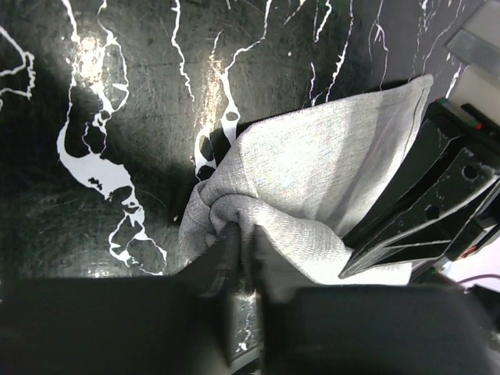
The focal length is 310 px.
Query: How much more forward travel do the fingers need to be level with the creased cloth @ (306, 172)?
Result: 5.6 cm
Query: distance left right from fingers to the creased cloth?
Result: right by 3.8 cm
